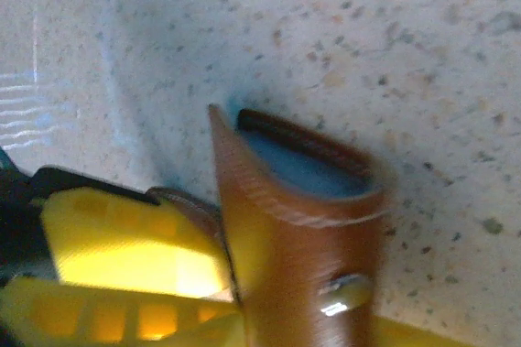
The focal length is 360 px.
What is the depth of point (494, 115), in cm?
6.4
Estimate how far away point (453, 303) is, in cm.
8.2
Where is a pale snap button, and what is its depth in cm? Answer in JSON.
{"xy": [341, 296], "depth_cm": 7.2}
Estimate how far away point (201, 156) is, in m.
0.135
